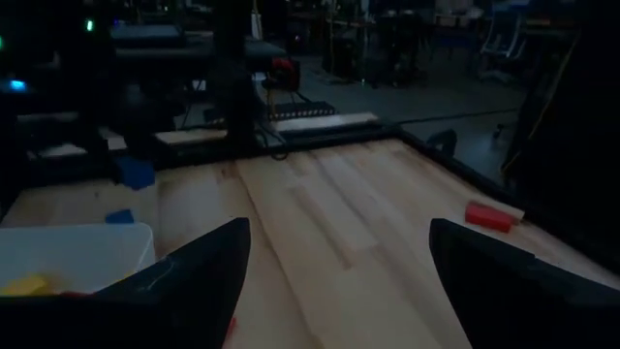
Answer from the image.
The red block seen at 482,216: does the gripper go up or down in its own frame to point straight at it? down
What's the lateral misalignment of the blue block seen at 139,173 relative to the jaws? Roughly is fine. left: 25 cm
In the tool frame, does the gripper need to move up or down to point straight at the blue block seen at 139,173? down
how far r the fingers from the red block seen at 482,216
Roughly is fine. 44 cm
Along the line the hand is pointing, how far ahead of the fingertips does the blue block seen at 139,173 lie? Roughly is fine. 31 cm
